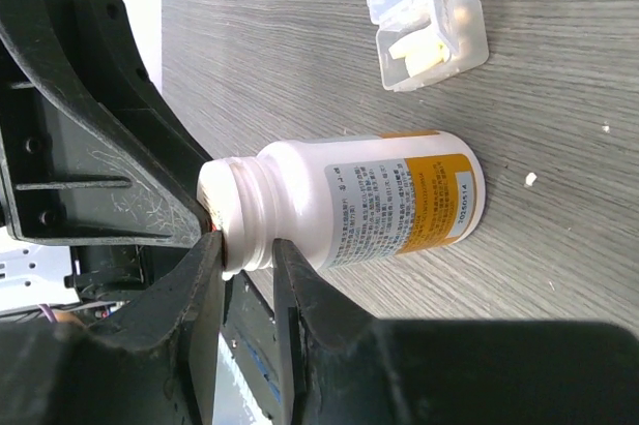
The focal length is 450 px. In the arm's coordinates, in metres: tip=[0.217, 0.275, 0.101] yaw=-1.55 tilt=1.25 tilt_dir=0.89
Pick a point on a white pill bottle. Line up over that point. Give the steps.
White pill bottle: at (371, 198)
Where the gripper would land: (460, 215)
Offset right in the image: about 0.011 m (as if seen from straight overhead; perspective puts the point's pixel left of the landing spot)
Offset up in the image: about 0.015 m
Image right, in the arm's axes = (cos(yaw), sin(yaw)) = (cos(-1.55), sin(-1.55)) = (0.021, -1.000)
Image up, in the arm's axes = (-sin(yaw), cos(yaw)) = (1.000, 0.021)
Move = offset right * image right + offset up * image up = 0.011 * (0.021, -1.000) + 0.015 * (1.000, 0.021) = (0.015, -0.011) m
Goal = tip + move = (0.217, 0.275) + (0.015, -0.011) = (0.232, 0.264) m
Distance to move = sqrt(0.015^2 + (-0.011)^2) = 0.019 m
Already lined up (within 0.02 m)? 0.019 < 0.02, so yes
